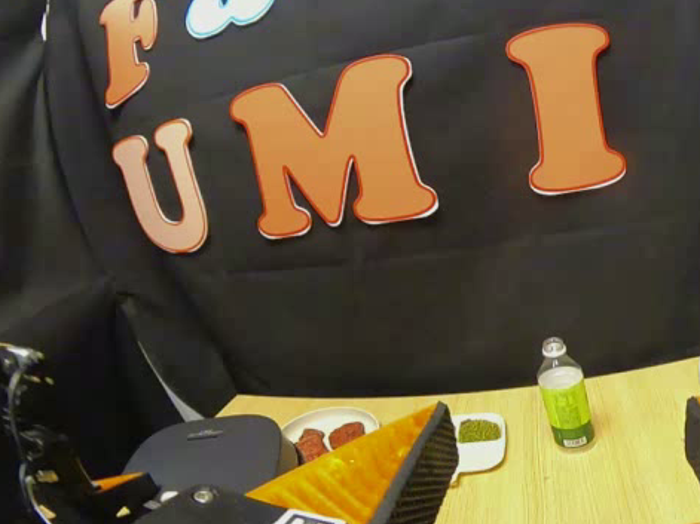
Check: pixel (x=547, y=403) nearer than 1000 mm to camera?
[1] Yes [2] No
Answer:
1
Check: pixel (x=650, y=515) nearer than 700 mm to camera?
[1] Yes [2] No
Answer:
1
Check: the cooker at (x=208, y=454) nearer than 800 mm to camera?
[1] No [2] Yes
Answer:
2
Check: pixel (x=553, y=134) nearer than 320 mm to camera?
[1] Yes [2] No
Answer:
2
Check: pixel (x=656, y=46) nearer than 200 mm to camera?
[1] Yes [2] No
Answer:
2
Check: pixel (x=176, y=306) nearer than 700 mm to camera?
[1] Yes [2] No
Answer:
2
